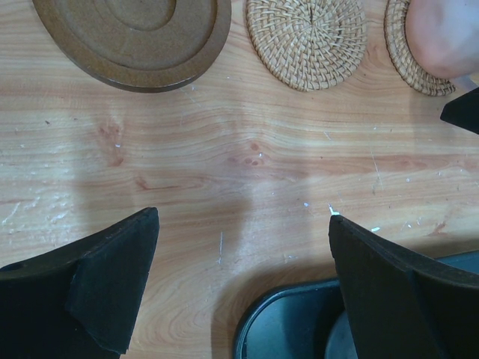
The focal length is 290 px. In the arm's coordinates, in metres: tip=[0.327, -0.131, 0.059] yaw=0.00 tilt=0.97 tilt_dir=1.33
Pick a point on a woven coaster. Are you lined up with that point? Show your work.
Woven coaster: at (310, 41)
Where the gripper would land if it went straight down: (219, 213)
Error right in the image ≈ 0.061 m
Error up in the image ≈ 0.125 m
Image right, in the arm's axes = (cos(yaw), sin(yaw)) = (cos(0.00), sin(0.00)) = (1.000, 0.000)
Image up, in the arm's axes = (-sin(yaw), cos(yaw)) = (0.000, 1.000)
Move = error right × image right + error up × image up = 0.061 × (1.000, 0.000) + 0.125 × (0.000, 1.000) = (0.061, 0.125) m
Target = tip + move = (0.327, -0.131) + (0.061, 0.125) = (0.388, -0.006) m
Length of the move = √(0.061² + 0.125²) = 0.139 m
Lined up (within 0.02 m)? 0.139 ≥ 0.02, so no
